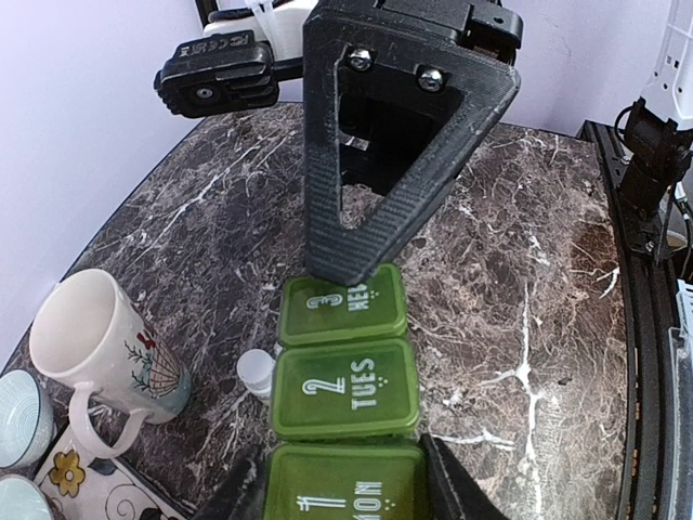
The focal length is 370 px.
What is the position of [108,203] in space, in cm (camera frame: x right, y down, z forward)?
(-38.5, -9.8, 54.1)

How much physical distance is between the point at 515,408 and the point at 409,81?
28.2 cm

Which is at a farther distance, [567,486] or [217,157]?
[217,157]

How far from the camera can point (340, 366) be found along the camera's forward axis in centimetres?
10.0

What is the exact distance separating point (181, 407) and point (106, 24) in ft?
1.891

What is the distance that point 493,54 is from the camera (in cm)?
10.3

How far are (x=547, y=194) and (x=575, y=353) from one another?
0.735 ft

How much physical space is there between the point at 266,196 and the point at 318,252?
0.406 meters

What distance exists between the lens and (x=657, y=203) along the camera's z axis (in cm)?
34.5

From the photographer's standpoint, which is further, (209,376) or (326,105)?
(209,376)

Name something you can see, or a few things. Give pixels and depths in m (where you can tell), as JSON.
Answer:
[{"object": "white patterned mug", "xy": [96, 347]}, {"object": "weekly pill organiser", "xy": [344, 390], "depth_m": 0.095}]

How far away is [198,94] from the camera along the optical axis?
0.148 meters

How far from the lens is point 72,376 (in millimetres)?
195

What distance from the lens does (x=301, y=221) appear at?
44.6cm

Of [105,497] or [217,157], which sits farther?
[217,157]

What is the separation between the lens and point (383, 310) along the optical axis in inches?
4.35

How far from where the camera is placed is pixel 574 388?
0.897ft

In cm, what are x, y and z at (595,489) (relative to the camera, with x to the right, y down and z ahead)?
(21.2, 18.7, 21.4)
